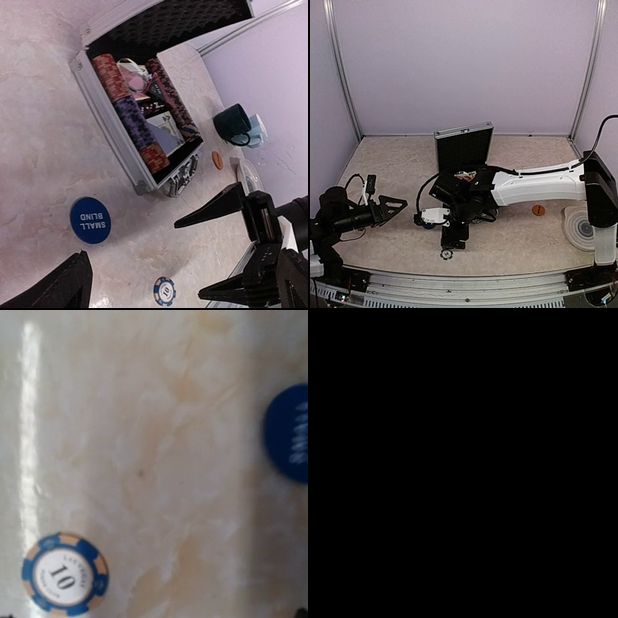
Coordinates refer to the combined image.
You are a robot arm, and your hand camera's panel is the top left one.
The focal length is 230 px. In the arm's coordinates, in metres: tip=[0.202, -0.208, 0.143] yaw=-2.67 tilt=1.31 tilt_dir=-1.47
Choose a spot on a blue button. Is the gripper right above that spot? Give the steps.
Blue button: pixel (91, 219)
Going straight down, the gripper lands at: (55, 273)
Error right in the picture ≈ 0.026 m
Error up in the picture ≈ 0.063 m
Picture right, in the arm's axes = (cos(yaw), sin(yaw)) = (cos(-2.67), sin(-2.67)) = (-0.891, -0.454)
Picture up, in the arm's axes = (-sin(yaw), cos(yaw)) = (0.454, -0.891)
Move = error right · picture right + error up · picture up = 0.026 · (-0.891, -0.454) + 0.063 · (0.454, -0.891) = (0.005, -0.068) m
New position = tip + move = (0.202, -0.208) + (0.005, -0.068) = (0.207, -0.276) m
Length of the move = √(0.005² + (-0.068)²) = 0.068 m
Lined up (within 0.02 m)? 0.068 ≥ 0.02, so no
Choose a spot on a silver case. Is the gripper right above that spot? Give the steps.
Silver case: pixel (106, 115)
Going straight down, the gripper lands at: (55, 273)
Error right in the picture ≈ 0.006 m
Error up in the picture ≈ 0.188 m
Picture right, in the arm's axes = (cos(yaw), sin(yaw)) = (cos(-2.67), sin(-2.67)) = (-0.891, -0.454)
Picture up, in the arm's axes = (-sin(yaw), cos(yaw)) = (0.454, -0.891)
Move = error right · picture right + error up · picture up = 0.006 · (-0.891, -0.454) + 0.188 · (0.454, -0.891) = (0.080, -0.170) m
New position = tip + move = (0.202, -0.208) + (0.080, -0.170) = (0.282, -0.378) m
Length of the move = √(0.080² + (-0.170)²) = 0.188 m
Lined up (within 0.02 m)? 0.188 ≥ 0.02, so no
